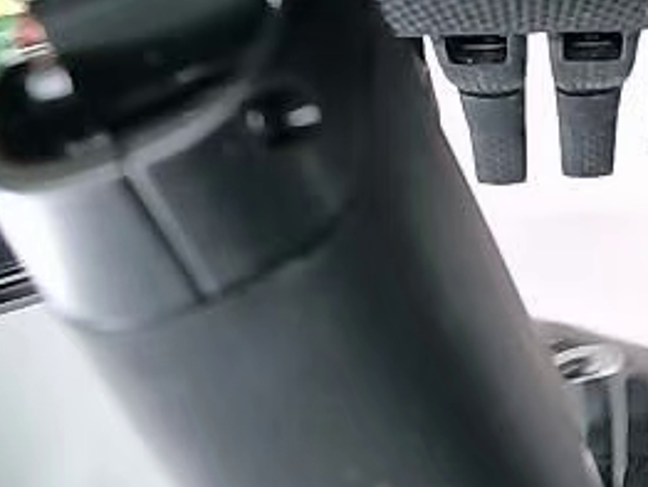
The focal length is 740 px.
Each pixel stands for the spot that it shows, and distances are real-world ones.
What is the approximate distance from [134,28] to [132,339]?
0.086 ft

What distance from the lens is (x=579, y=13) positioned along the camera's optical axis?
7.7 centimetres

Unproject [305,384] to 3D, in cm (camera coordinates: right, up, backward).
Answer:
(-0.2, -1.3, -7.1)

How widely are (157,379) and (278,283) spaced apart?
0.016 meters

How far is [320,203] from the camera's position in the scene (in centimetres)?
6.4

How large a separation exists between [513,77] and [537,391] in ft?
0.204

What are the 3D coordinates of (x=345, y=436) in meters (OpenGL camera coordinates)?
(0.002, -0.019, -0.073)

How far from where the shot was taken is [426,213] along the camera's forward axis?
0.231ft

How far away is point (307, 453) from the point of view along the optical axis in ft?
0.244

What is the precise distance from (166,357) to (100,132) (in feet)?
0.067

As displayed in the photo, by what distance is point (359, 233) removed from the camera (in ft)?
0.217

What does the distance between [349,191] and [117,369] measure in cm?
2.7

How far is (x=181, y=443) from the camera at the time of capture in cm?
7.7

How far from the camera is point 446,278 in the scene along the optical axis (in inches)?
2.85

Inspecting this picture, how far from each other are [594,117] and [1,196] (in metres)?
0.111

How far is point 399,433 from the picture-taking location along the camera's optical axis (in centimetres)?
7.4

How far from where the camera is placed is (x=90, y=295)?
0.221 ft

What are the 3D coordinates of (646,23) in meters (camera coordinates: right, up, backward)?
(0.035, 0.025, -0.077)
